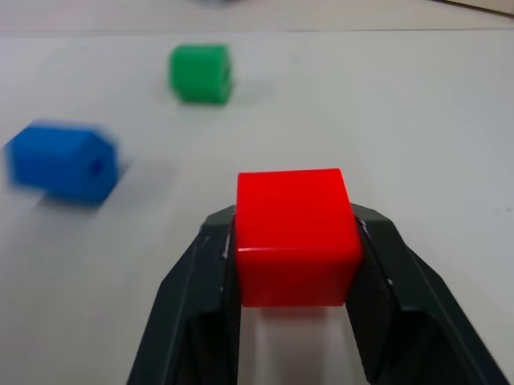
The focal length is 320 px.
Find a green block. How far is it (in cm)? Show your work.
Pixel: (201, 67)
Edges: (200, 44), (200, 102)
Size in the image = 102 - 44 = 58 px
Physical size: about 3.1 cm
Depth = focal length * physical size / size in the image = 320 * 3.1 / 58 = 17.1 cm
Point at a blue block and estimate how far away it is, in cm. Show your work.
Pixel: (72, 164)
Edges: (59, 198), (64, 126)
Size in the image = sqrt((64 - 59)^2 + (198 - 126)^2) = 72 px
Physical size: about 2.8 cm
Depth = focal length * physical size / size in the image = 320 * 2.8 / 72 = 12.4 cm
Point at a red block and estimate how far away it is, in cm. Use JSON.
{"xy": [299, 249], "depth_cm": 7.0}
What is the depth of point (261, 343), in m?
0.090
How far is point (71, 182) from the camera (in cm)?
11.9
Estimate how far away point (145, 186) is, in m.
0.142
